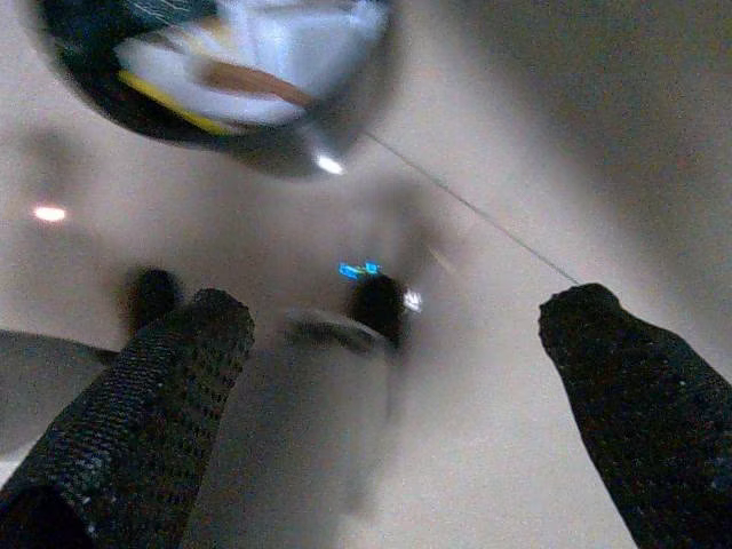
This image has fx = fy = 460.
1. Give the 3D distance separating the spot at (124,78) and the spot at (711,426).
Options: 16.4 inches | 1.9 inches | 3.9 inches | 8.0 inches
16.4 inches
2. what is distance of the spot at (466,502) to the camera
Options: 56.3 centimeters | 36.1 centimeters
56.3 centimeters
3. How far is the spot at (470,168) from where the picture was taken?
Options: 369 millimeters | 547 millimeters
547 millimeters
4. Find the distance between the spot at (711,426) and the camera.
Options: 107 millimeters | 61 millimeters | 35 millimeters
61 millimeters
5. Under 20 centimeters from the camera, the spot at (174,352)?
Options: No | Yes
Yes
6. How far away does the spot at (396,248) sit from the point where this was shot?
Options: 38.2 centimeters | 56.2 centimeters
56.2 centimeters
